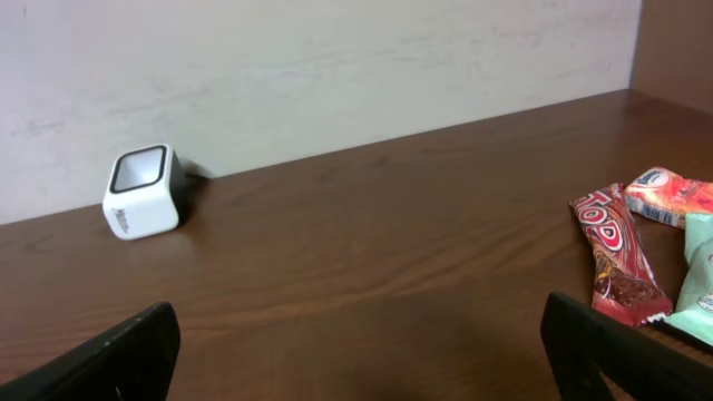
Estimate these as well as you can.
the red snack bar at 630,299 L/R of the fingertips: right
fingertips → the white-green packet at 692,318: 25.1 cm
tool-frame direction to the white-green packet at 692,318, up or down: down
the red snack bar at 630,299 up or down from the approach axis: down
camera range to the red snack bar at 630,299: 25.0 cm
